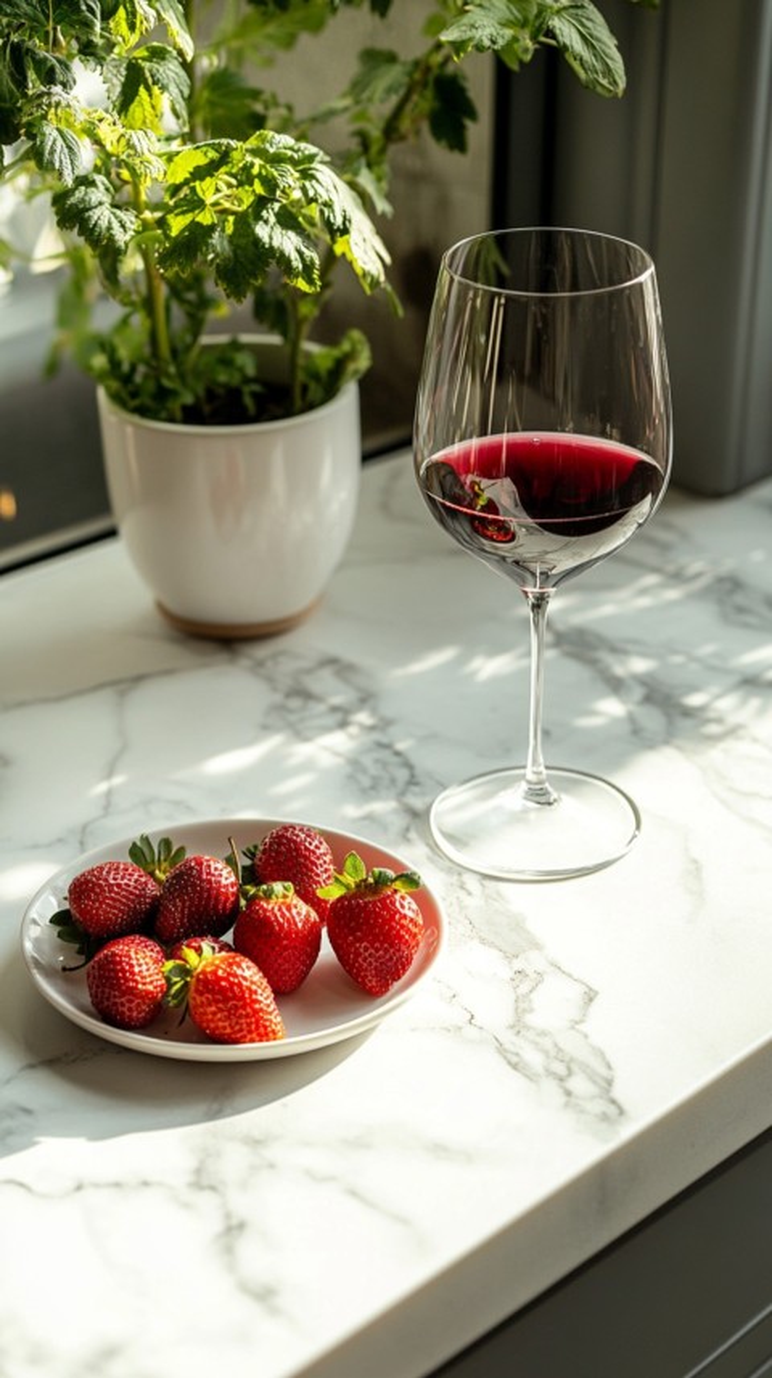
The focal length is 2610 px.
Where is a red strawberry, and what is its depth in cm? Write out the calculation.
Location: (373, 923)
Edges: (361, 857), (381, 994)
Size in pixels = sqrt((381 - 361)^2 + (994 - 857)^2) = 138 px
Actual size ≈ 4.6 cm
Depth = focal length * actual size / size in pixels = 2610 * 4.6 / 138 = 87.0 cm
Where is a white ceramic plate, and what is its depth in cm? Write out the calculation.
Location: (301, 1008)
Edges: (24, 951), (433, 963)
Size in pixels = sqrt((433 - 24)^2 + (963 - 951)^2) = 409 px
Actual size ≈ 13.7 cm
Depth = focal length * actual size / size in pixels = 2610 * 13.7 / 409 = 87.4 cm
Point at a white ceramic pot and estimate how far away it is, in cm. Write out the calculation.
Location: (234, 512)
Edges: (114, 515), (356, 508)
Size in pixels = sqrt((356 - 114)^2 + (515 - 508)^2) = 242 px
Actual size ≈ 10.0 cm
Depth = focal length * actual size / size in pixels = 2610 * 10.0 / 242 = 107.9 cm
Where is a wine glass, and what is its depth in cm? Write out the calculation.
Location: (539, 489)
Edges: (534, 880), (549, 229)
Size in pixels = sqrt((549 - 534)^2 + (880 - 229)^2) = 651 px
Actual size ≈ 22.2 cm
Depth = focal length * actual size / size in pixels = 2610 * 22.2 / 651 = 89.0 cm
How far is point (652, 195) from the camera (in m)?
1.212
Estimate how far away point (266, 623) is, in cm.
112.2
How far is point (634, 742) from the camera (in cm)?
103.9
